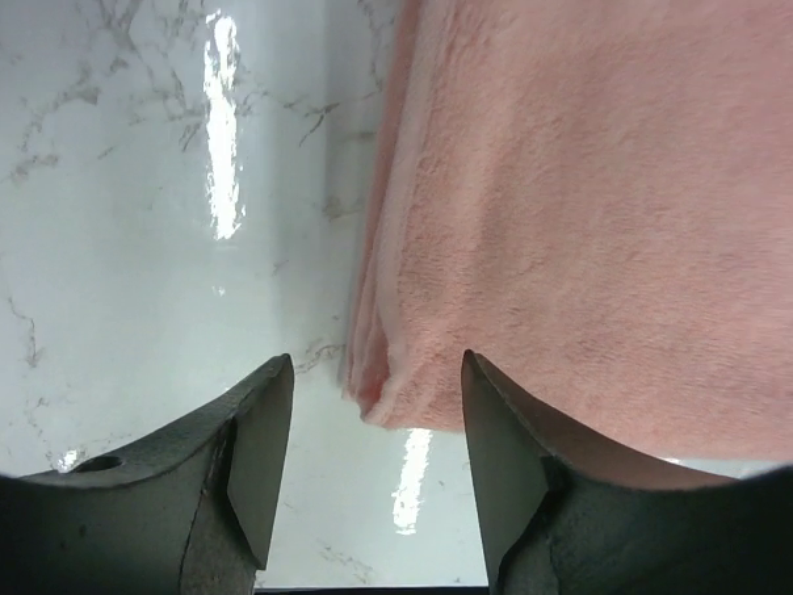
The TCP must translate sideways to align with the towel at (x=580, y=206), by 6.3 cm to the right.
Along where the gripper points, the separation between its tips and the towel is 4.1 cm.
